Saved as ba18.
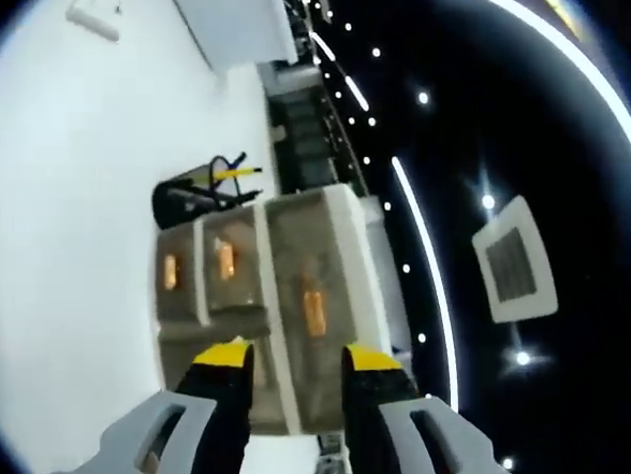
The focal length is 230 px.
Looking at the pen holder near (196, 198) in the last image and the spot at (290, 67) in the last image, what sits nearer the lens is the pen holder near (196, 198) in the last image.
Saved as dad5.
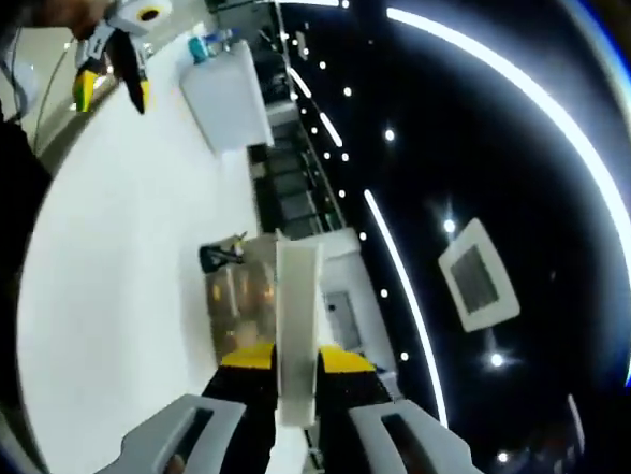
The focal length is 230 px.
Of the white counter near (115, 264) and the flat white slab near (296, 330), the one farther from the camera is the white counter.
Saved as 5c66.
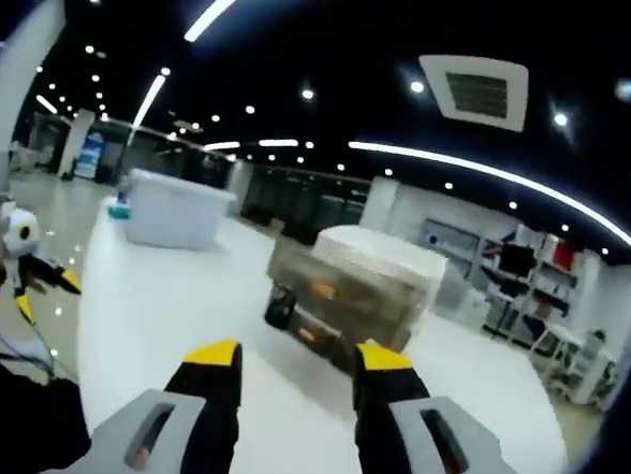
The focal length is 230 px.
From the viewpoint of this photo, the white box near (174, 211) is 0.664 m away.
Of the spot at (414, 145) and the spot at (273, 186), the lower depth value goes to the spot at (414, 145).
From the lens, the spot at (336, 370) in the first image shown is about 0.160 m away.
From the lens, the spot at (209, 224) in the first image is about 0.218 m away.
